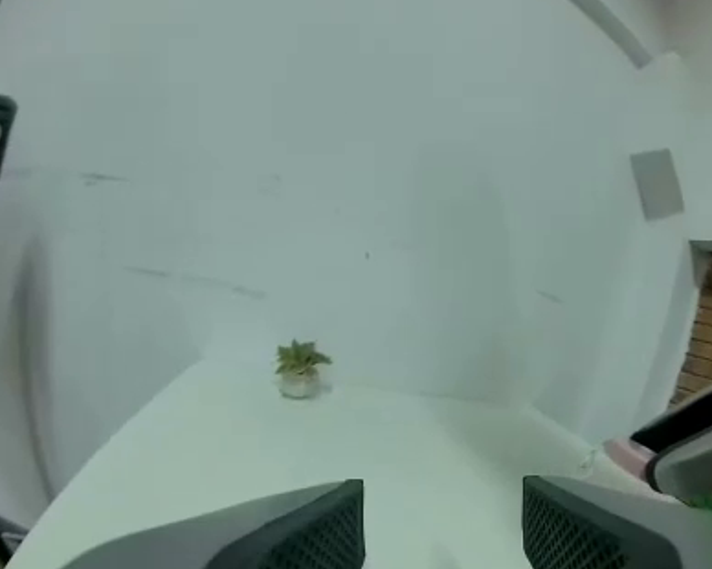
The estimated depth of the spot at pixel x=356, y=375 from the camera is 53.0 cm.
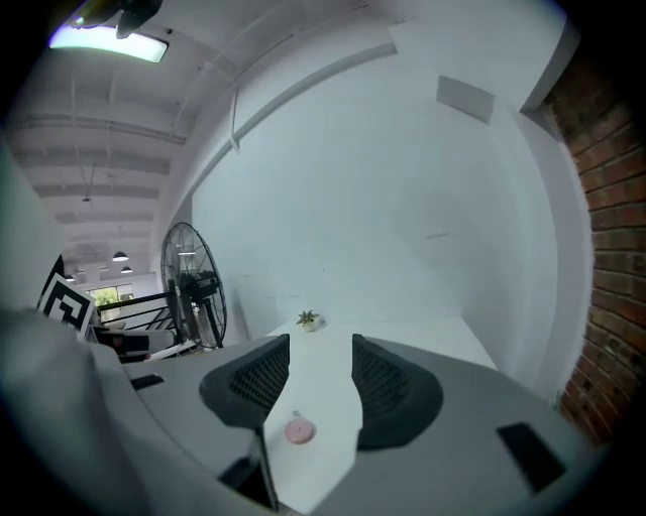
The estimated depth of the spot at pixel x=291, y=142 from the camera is 68.2 cm.
